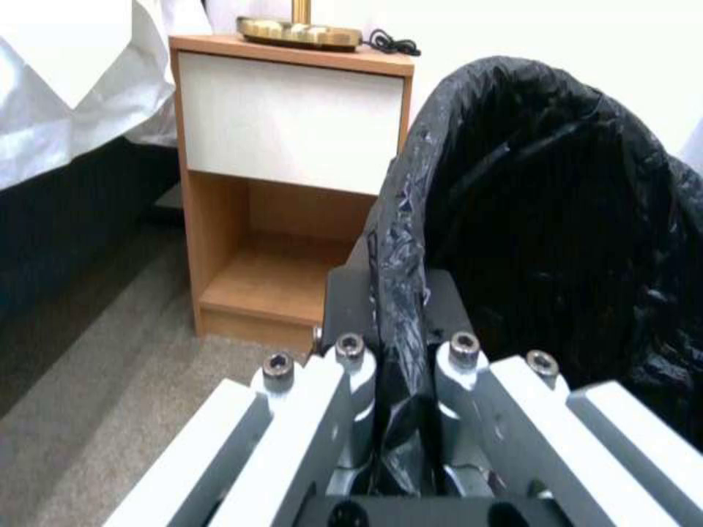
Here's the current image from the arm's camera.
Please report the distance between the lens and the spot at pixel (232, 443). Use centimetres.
The depth is 7.2 centimetres.
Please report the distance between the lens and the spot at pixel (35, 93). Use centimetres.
Around 37.2 centimetres.
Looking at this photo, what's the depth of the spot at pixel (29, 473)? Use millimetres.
It's about 506 millimetres away.
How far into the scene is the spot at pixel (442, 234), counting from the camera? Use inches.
Roughly 7.3 inches.
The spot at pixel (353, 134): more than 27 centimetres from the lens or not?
yes
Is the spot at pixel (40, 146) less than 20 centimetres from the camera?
no
